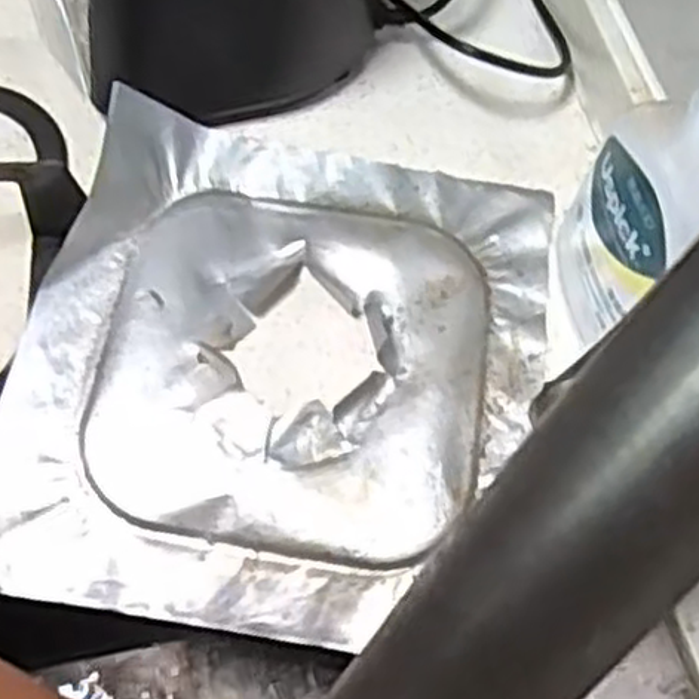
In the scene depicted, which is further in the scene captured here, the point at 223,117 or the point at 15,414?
the point at 223,117

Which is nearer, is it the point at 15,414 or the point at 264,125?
the point at 15,414

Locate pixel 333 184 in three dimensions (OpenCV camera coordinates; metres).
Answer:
(-0.009, -0.093, 0.572)

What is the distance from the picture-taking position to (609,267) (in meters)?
0.540

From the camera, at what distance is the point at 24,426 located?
1.651 feet

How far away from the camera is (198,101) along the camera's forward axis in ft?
1.854

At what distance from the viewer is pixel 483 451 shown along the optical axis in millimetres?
516

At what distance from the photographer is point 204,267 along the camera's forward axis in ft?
1.771

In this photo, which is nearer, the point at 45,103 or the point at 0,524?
the point at 0,524

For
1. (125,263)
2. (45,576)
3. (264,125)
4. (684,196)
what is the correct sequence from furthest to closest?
(264,125), (125,263), (45,576), (684,196)

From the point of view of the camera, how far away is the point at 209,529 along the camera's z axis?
492 mm

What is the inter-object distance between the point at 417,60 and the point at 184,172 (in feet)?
0.568

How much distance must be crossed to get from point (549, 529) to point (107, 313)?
0.445 meters

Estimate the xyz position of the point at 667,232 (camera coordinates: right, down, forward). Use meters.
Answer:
(0.137, -0.051, 0.443)

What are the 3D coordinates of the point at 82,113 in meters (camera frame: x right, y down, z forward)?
(-0.155, -0.137, 0.582)

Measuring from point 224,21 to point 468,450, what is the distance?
0.253 m

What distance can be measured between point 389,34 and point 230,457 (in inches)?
11.28

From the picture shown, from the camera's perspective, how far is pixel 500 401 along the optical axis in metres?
0.529

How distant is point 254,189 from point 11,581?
0.777 feet

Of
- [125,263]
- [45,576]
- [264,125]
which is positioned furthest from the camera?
[264,125]

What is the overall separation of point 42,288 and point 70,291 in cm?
1.4

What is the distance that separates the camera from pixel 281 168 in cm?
57.5
